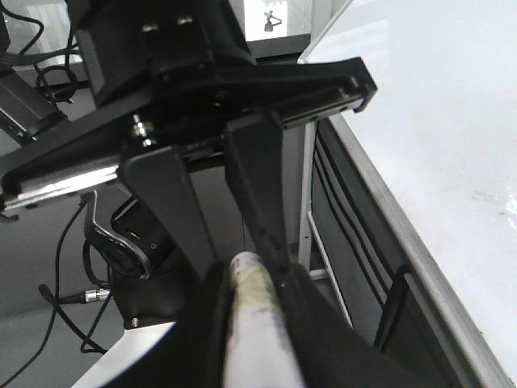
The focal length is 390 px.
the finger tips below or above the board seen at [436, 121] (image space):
below
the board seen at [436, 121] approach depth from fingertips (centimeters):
34.1
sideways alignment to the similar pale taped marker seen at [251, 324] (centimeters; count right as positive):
-0.3
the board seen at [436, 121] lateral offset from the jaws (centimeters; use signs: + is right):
20.0
